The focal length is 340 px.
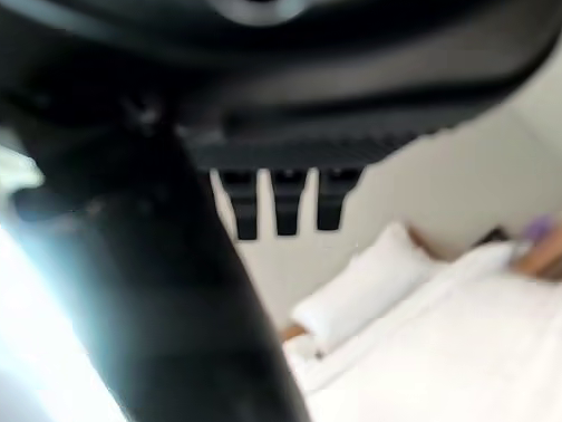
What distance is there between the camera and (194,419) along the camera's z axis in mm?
65

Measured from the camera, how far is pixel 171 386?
0.062 meters

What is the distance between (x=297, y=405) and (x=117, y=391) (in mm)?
39

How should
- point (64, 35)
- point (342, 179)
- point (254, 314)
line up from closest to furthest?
point (64, 35)
point (254, 314)
point (342, 179)

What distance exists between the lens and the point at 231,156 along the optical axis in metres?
0.085

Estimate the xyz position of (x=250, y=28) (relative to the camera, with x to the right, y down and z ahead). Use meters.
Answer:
(-0.004, -0.023, 0.045)

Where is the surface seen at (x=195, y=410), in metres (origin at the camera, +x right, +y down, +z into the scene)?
(-0.017, 0.040, 0.064)

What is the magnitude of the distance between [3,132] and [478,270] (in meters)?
1.290

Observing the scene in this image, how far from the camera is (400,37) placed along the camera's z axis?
0.152ft

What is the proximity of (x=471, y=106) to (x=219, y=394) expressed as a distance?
0.070 meters

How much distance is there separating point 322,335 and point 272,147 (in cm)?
141.8

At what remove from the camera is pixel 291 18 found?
44 millimetres

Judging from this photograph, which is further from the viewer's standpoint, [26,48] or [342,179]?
[342,179]

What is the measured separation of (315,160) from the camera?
0.086 meters

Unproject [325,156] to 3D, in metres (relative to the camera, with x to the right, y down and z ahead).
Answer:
(0.011, -0.013, 0.085)

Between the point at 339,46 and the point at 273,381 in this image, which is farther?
the point at 273,381

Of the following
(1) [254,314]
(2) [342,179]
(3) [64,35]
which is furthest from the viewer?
(2) [342,179]

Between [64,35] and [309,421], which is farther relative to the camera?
[309,421]

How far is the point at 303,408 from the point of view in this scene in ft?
0.255

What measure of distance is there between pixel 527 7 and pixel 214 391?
0.080 meters

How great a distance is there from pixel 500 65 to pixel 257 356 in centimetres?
6.6

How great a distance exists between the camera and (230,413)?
0.218 feet

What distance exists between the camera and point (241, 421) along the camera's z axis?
68 millimetres
